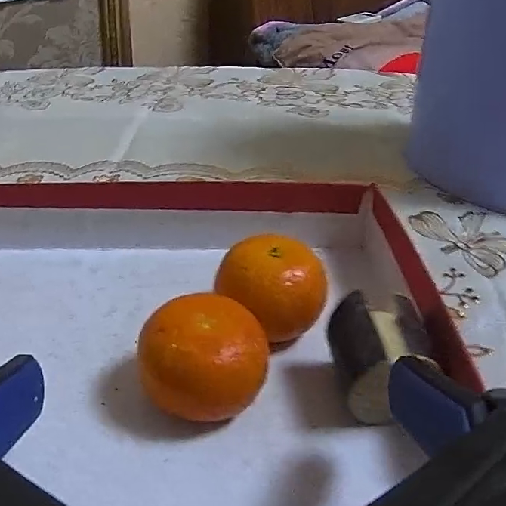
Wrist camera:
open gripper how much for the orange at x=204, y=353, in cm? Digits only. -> 4.1
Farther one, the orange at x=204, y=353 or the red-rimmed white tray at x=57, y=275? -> red-rimmed white tray
